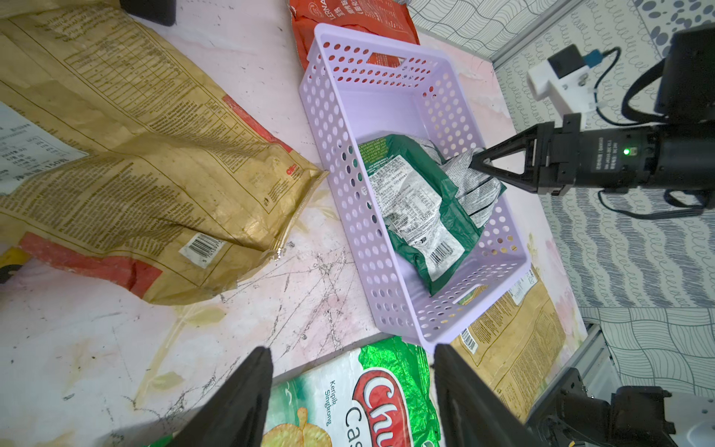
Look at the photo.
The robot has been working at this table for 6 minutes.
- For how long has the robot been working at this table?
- 6 minutes
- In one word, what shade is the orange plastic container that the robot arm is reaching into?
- Lavender
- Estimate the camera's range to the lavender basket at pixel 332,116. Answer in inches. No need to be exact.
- Roughly 11 inches.
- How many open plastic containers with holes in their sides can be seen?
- One
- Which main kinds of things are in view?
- Basket, packaging bags, robot gripper, cables
